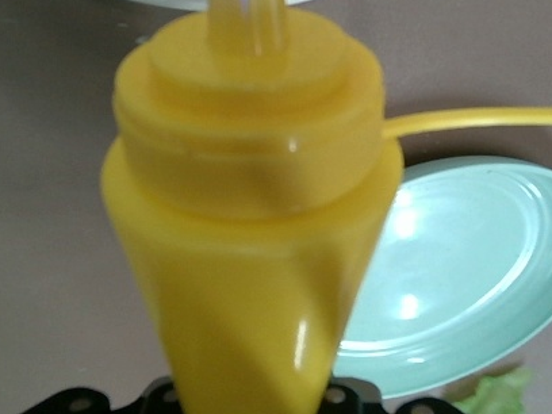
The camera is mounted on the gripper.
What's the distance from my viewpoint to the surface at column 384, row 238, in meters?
About 0.273m

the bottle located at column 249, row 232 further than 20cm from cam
Nope

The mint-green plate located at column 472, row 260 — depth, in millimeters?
About 302mm

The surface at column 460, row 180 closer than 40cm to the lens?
Yep

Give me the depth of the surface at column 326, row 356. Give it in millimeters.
About 120mm

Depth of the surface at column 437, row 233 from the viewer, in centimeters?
About 27.8cm

